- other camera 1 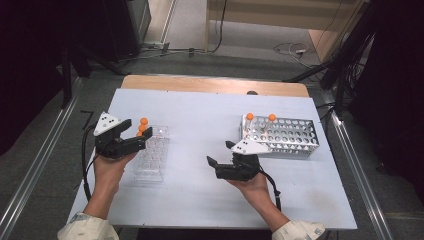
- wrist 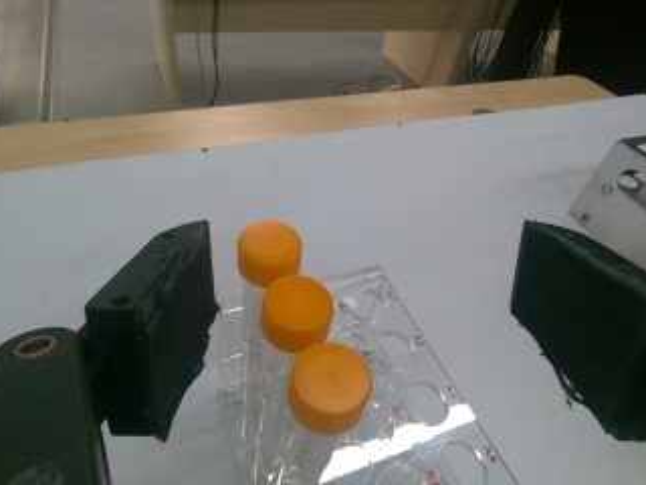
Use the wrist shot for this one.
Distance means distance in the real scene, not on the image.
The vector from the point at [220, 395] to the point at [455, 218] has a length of 23 centimetres.
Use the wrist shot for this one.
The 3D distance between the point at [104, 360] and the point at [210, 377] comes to 18 centimetres.
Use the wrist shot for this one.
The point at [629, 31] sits 117 centimetres from the camera.
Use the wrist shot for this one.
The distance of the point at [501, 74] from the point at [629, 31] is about 38 centimetres.
